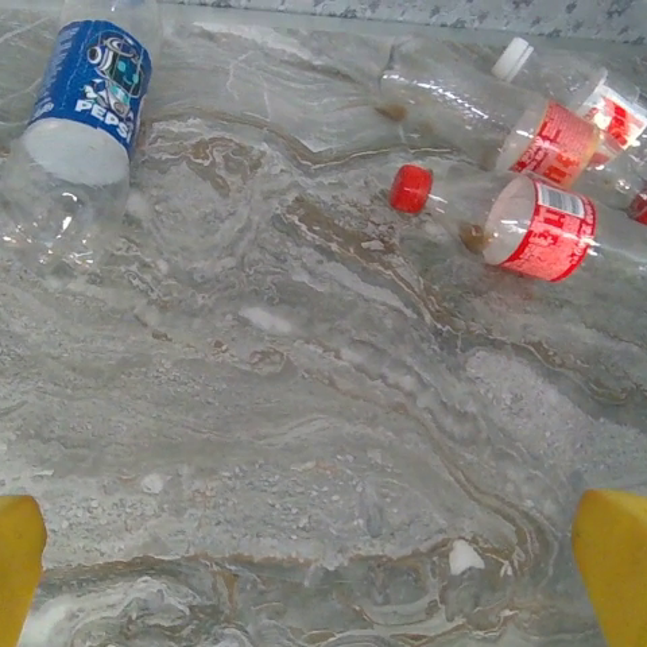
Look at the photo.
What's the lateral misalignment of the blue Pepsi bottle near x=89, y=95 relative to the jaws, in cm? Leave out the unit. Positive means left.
11.8
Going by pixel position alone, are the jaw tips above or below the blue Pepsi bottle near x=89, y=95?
Below.
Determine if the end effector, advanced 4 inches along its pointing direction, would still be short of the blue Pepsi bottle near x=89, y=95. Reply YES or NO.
YES.
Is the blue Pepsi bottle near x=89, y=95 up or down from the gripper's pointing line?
up
